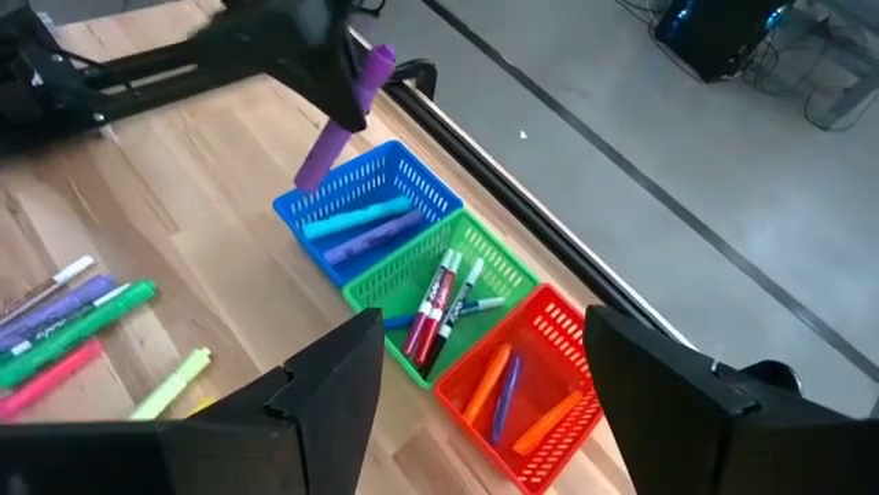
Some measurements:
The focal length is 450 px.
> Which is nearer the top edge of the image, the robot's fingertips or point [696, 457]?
the robot's fingertips
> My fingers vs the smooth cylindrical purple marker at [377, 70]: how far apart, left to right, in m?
left 0.054 meters
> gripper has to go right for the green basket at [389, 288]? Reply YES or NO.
NO
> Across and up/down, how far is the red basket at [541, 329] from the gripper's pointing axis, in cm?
right 8.3 centimeters, down 17.6 centimeters
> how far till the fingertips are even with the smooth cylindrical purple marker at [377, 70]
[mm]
around 200 millimeters
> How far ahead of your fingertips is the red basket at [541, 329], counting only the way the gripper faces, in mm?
around 295 millimeters
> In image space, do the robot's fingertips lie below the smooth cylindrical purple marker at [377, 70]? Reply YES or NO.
YES
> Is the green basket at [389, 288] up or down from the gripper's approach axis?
down
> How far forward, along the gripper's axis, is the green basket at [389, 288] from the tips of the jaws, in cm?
around 30.3 centimeters
